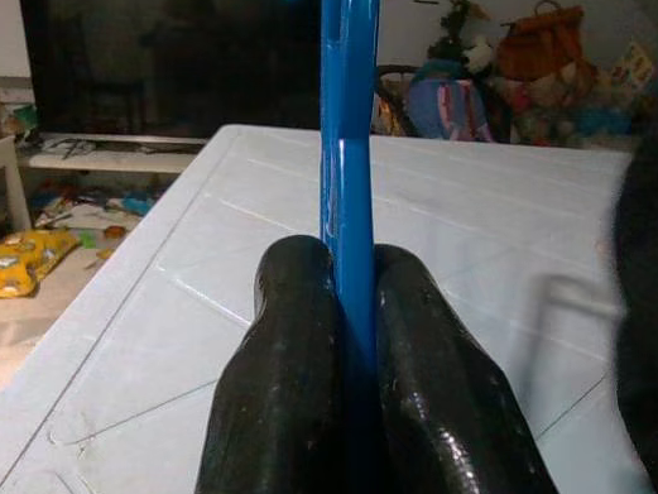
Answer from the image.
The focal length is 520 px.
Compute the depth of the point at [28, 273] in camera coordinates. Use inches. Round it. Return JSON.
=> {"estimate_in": 64}
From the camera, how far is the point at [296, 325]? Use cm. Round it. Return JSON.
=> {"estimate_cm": 7}
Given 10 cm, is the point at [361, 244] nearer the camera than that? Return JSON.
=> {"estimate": true}
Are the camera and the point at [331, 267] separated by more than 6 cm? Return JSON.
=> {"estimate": true}
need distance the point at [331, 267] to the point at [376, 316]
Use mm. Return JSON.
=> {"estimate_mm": 12}
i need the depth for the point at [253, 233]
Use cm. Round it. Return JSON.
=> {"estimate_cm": 38}
